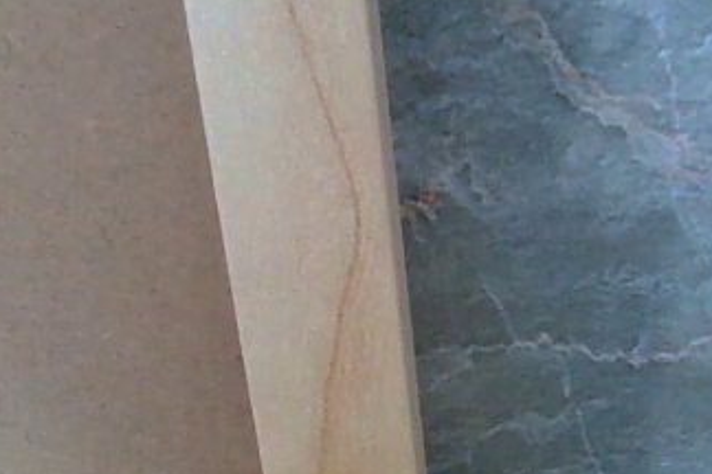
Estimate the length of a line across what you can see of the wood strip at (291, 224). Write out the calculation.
True size ≈ 1.6 cm
Edges: (225, 233), (397, 211)
Size in the image = √((397 - 225)² + (233 - 211)²) = 173 px
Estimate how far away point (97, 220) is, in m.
0.094
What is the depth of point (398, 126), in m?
0.087
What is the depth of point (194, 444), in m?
0.101
